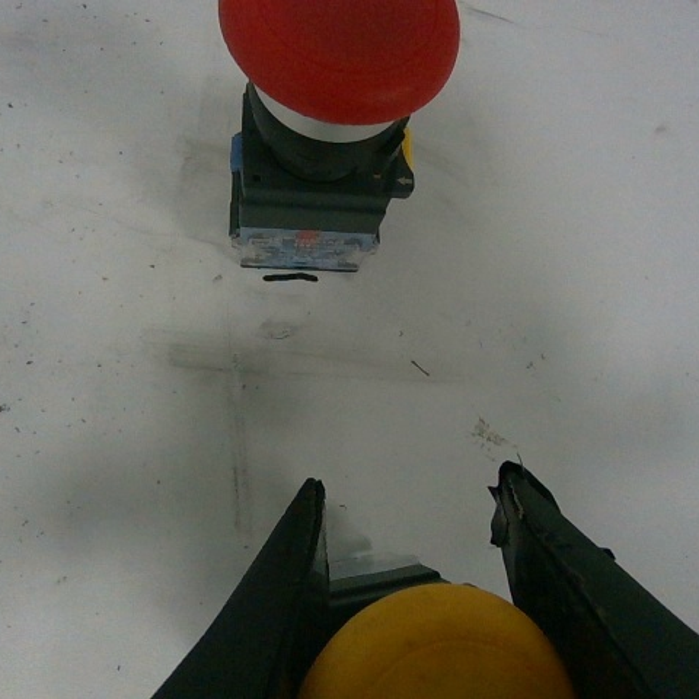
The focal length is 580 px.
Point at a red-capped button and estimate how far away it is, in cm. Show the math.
Location: (344, 61)
Edges: (236, 62), (453, 62)
Size in pixels = 453 - 236 = 217 px
Actual size ≈ 3.4 cm
Depth = focal length * actual size / size in pixels = 580 * 3.4 / 217 = 9.1 cm
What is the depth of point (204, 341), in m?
0.151
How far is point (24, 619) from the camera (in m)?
0.130
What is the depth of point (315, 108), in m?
0.088
